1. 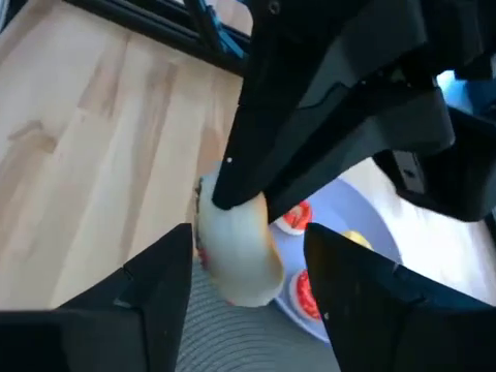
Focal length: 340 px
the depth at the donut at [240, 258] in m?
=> About 0.105 metres from the camera.
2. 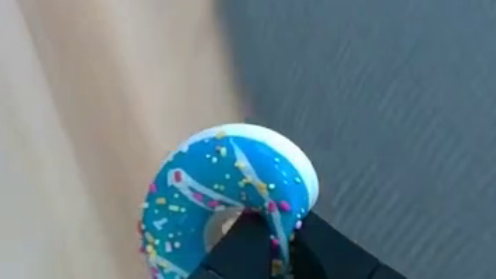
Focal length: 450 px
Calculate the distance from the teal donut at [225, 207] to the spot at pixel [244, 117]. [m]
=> approx 0.057 metres
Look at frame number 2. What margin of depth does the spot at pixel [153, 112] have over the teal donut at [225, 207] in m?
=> Something like 0.061 metres.
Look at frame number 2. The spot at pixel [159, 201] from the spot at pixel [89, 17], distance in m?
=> Roughly 0.097 metres.
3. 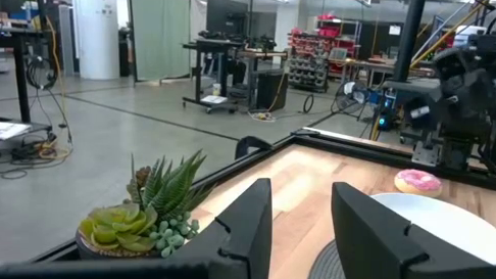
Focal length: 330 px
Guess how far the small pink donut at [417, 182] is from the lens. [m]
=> About 0.614 metres.
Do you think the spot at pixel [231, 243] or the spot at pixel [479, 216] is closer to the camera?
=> The spot at pixel [231, 243] is closest.
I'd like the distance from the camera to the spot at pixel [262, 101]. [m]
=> 4.908 metres from the camera.
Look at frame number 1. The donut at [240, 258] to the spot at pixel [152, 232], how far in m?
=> About 0.214 metres, straight-line.
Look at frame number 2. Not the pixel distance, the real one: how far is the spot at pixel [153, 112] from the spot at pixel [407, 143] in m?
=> approx 0.085 metres
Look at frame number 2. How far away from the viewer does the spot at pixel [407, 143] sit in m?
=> Estimated at 0.139 metres.
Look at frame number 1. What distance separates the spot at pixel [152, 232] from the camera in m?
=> 0.301 metres, roughly.
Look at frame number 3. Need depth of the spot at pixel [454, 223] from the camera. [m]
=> Somewhere near 0.437 metres.
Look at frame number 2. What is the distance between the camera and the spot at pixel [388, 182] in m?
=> Approximately 0.140 metres.
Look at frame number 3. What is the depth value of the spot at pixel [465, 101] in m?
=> The depth is 0.496 metres.
